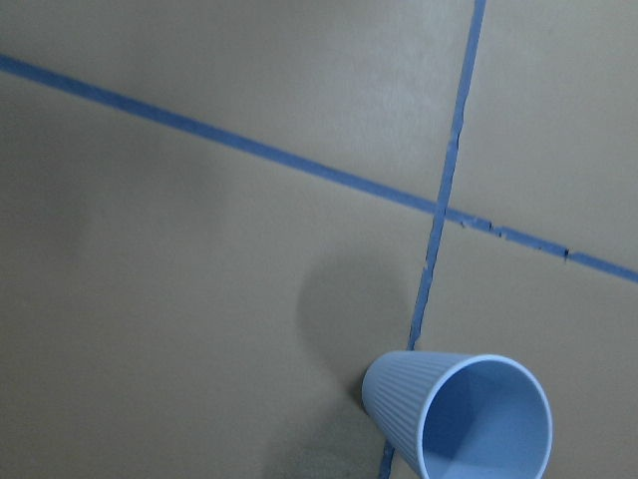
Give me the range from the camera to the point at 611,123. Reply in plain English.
The estimated depth of the point at 611,123 from the camera is 16.5 inches.
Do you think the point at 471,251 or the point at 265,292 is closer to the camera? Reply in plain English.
Comparing the point at 471,251 and the point at 265,292, the smaller distance from the camera belongs to the point at 265,292.
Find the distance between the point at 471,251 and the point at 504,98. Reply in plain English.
The vector from the point at 471,251 to the point at 504,98 has a length of 5.3 inches.
